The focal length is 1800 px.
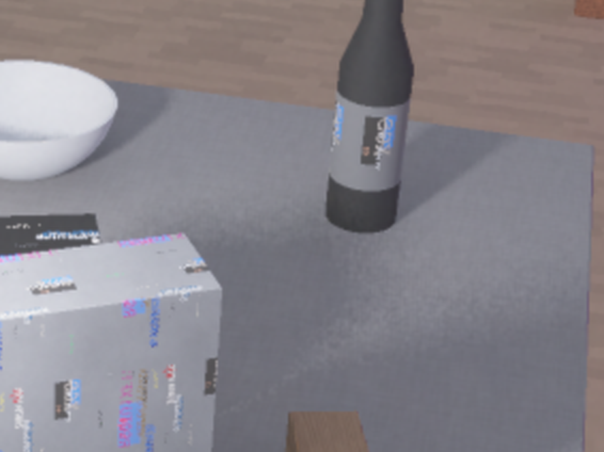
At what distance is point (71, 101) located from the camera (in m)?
1.591

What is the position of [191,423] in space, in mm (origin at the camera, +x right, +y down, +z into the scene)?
(-62, 111, 1010)

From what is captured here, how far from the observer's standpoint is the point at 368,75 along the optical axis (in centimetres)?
142.4

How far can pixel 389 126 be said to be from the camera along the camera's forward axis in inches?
56.96

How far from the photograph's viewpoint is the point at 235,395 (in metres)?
1.273

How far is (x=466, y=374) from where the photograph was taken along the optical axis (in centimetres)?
132.0

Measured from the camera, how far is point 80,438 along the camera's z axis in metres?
0.985

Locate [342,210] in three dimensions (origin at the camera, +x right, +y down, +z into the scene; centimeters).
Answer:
(3.3, -1.3, 148.7)

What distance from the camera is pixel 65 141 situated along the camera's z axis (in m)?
1.472

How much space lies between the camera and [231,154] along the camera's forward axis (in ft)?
5.239

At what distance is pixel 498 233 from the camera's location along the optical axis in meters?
1.509
